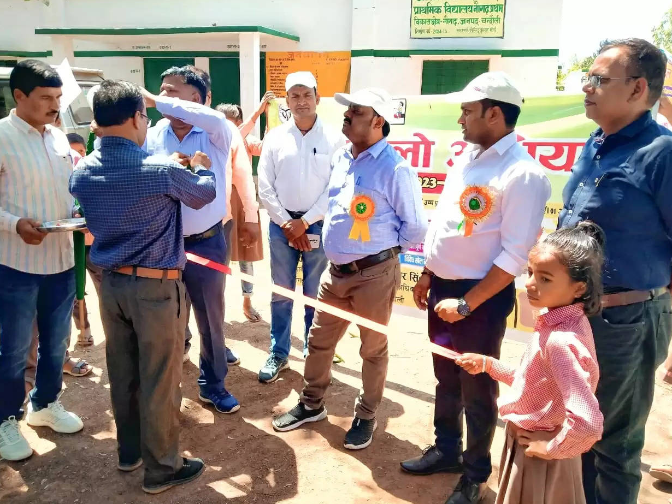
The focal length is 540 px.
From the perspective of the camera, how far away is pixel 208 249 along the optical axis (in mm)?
3496

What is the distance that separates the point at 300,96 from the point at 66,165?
1.72 m

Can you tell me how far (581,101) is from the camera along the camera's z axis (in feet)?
13.3

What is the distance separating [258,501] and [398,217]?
5.67 ft

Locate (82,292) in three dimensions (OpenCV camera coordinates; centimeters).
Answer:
(-150, 24, 323)

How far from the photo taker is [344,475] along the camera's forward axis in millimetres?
3074

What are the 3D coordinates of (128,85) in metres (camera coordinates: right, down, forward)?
(-0.99, -0.80, 2.60)

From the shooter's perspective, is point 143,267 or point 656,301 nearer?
point 656,301

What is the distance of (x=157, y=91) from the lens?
13228mm

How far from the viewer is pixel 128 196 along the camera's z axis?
8.22ft

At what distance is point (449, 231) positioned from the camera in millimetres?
2664

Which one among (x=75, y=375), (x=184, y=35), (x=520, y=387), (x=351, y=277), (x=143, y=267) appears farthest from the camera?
(x=184, y=35)

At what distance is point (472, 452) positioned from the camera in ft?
9.00

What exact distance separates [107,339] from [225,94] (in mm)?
10874

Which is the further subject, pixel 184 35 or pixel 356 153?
pixel 184 35

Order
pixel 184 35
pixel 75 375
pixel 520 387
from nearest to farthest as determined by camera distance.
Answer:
pixel 520 387 → pixel 75 375 → pixel 184 35

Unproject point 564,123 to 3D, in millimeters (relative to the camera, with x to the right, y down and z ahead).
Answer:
(1728, -971, 4106)

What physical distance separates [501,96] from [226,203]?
2005 mm

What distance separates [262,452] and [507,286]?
1769 millimetres

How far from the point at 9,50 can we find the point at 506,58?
11554 mm

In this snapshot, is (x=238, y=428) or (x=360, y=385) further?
(x=360, y=385)

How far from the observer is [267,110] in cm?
599

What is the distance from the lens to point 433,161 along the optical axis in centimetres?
466
